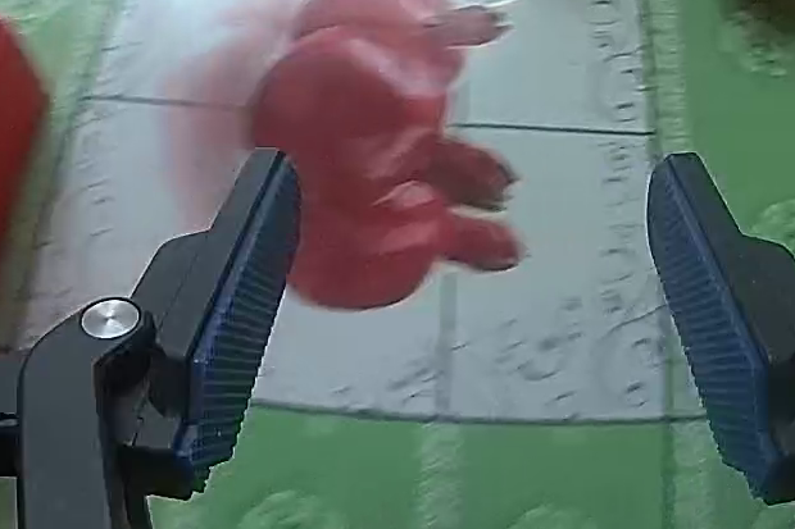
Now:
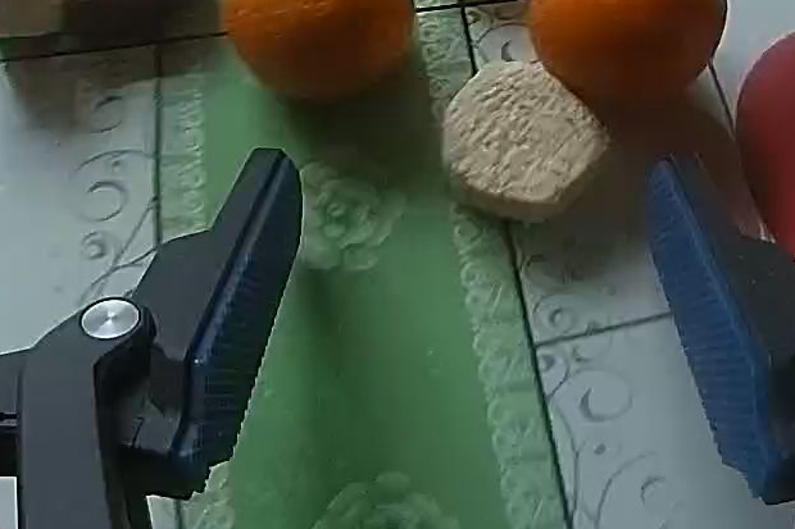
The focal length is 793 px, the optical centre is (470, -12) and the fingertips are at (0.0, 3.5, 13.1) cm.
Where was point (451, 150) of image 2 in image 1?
out of view
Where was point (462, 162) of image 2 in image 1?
out of view
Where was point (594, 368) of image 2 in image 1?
out of view
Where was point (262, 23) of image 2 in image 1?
out of view
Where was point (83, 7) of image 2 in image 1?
out of view
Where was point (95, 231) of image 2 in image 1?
[599, 30]
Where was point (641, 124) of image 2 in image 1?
out of view
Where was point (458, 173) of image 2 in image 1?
out of view
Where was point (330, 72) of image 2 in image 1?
out of view
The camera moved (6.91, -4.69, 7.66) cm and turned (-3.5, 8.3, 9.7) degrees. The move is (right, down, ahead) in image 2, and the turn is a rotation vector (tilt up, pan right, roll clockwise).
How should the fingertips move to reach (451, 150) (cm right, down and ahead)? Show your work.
In image 1: out of view, so can't triangulate
Depth by eye ~ 12.3 cm
Right of the camera = (x - centre x) * depth / focal length = (451 - 470) * 12.3 / 793 = -0.3 cm
Down from the camera = (y - centre y) * depth / focal length = (150 - (-12)) * 12.3 / 793 = 2.5 cm
Offset = (right, down, depth) - fingertips = (-0.3, 2.5, 12.3) - (0.0, 3.5, 13.1) = (-0.3, -1.0, -0.8) cm
Between the fingers? maybe
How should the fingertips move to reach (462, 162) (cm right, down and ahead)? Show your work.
In image 1: out of view, so can't triangulate
Depth by eye ~ 12.2 cm
Right of the camera = (x - centre x) * depth / focal length = (462 - 470) * 12.2 / 793 = -0.1 cm
Down from the camera = (y - centre y) * depth / focal length = (162 - (-12)) * 12.2 / 793 = 2.7 cm
Offset = (right, down, depth) - fingertips = (-0.1, 2.7, 12.2) - (0.0, 3.5, 13.1) = (-0.1, -0.8, -0.9) cm
Between the fingers? yes
